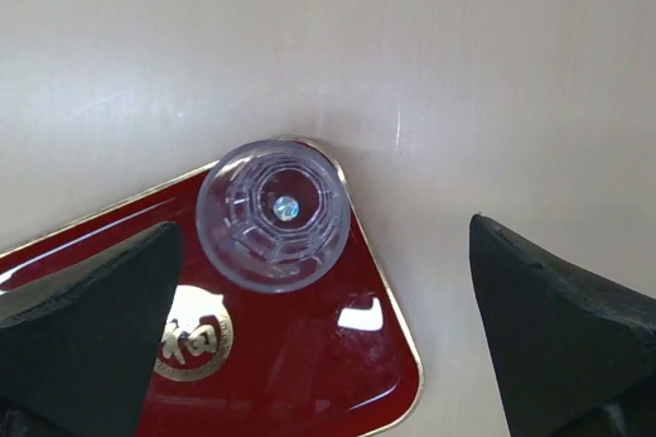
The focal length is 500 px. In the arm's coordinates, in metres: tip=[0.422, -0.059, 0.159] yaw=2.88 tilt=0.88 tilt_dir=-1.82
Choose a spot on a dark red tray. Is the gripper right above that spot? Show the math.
Dark red tray: at (293, 377)
Where the gripper would land: (331, 214)
Offset right in the picture: about -0.025 m
Offset up in the picture: about -0.099 m
Picture right, in the arm's axes = (cos(yaw), sin(yaw)) = (cos(2.88), sin(2.88)) = (-0.966, 0.259)
Picture up, in the arm's axes = (-sin(yaw), cos(yaw)) = (-0.259, -0.966)
Move = offset right * picture right + offset up * picture up = -0.025 * (-0.966, 0.259) + (-0.099) * (-0.259, -0.966) = (0.050, 0.089) m
Target = tip + move = (0.422, -0.059) + (0.050, 0.089) = (0.472, 0.030) m
Length of the move = sqrt(0.050^2 + 0.089^2) = 0.102 m
Lined up (within 0.02 m)? 0.102 >= 0.02, so no
